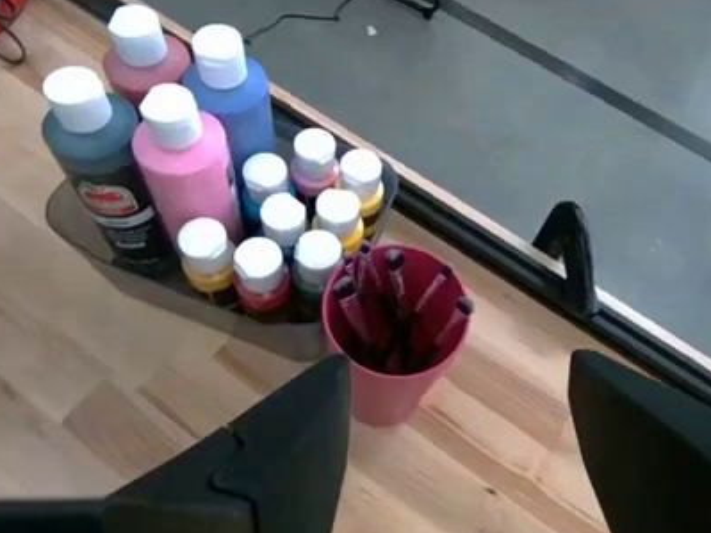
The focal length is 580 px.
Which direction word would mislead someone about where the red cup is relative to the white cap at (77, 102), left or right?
left

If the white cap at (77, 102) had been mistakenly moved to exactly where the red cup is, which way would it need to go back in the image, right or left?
left

